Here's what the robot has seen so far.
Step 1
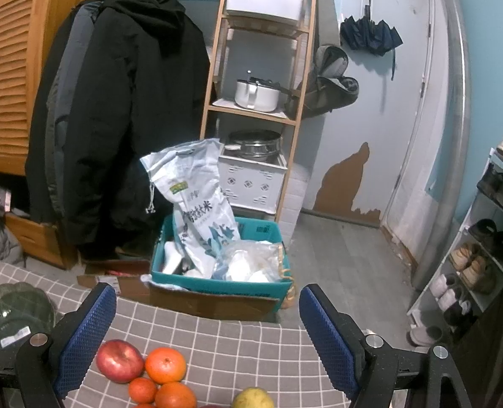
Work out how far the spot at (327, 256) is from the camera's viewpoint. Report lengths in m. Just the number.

1.409

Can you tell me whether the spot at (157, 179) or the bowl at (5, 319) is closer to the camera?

bowl at (5, 319)

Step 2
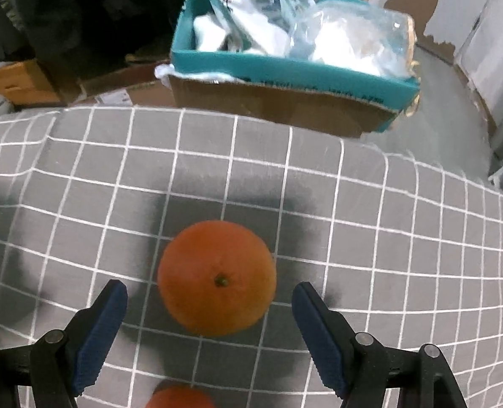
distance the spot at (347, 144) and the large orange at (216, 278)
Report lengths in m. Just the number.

0.139

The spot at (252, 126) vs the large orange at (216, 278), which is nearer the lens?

large orange at (216, 278)

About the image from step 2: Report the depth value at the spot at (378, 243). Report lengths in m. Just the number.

0.189

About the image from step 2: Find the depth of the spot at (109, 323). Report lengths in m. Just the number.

0.079

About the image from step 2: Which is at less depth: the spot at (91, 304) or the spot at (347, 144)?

spot at (91, 304)

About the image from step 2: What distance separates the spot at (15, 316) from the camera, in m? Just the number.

0.117

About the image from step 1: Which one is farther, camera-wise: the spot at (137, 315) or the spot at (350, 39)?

spot at (350, 39)

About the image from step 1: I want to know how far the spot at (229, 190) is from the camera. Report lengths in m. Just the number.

0.835

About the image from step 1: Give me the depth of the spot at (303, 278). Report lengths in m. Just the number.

1.210

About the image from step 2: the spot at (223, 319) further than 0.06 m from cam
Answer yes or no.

Yes

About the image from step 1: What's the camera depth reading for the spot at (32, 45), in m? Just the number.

0.463

